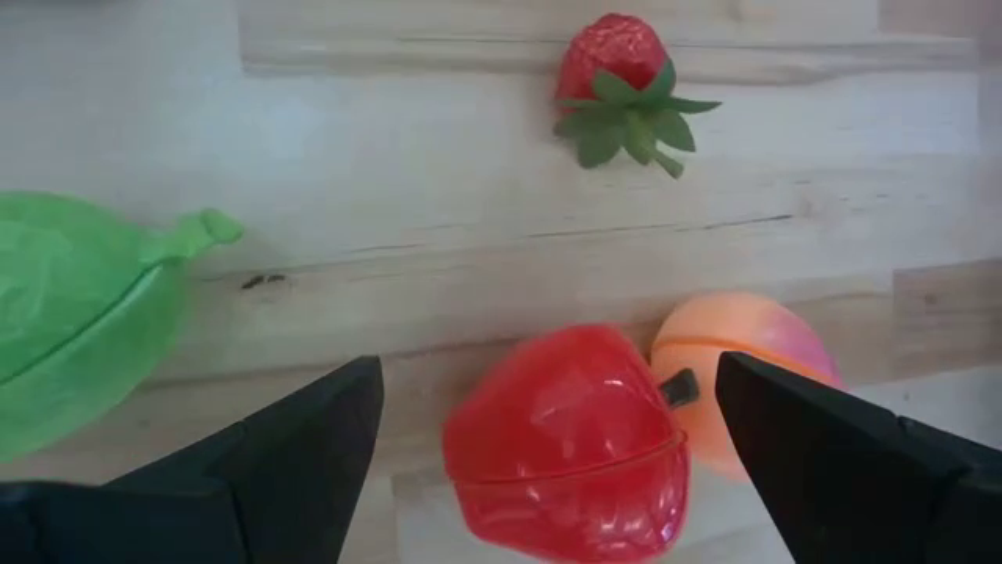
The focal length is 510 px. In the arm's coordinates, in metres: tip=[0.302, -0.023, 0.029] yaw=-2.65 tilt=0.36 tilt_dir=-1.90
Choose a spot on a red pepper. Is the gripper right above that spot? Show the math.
Red pepper: at (567, 442)
Going straight down, the gripper lands at: (546, 368)
Offset right in the image ~ 0.001 m
Offset up in the image ~ -0.014 m
Image right, in the arm's axes = (cos(yaw), sin(yaw)) = (cos(-2.65), sin(-2.65)) = (-0.882, -0.472)
Image up, in the arm's axes = (-sin(yaw), cos(yaw)) = (0.472, -0.882)
Move = offset right * image right + offset up * image up = 0.001 * (-0.882, -0.472) + (-0.014) * (0.472, -0.882) = (-0.007, 0.012) m
Target = tip + move = (0.302, -0.023) + (-0.007, 0.012) = (0.295, -0.011) m
Length of the move = sqrt((-0.007)**2 + 0.012**2) = 0.014 m
Lined up (within 0.02 m)? 0.014 < 0.02, so yes
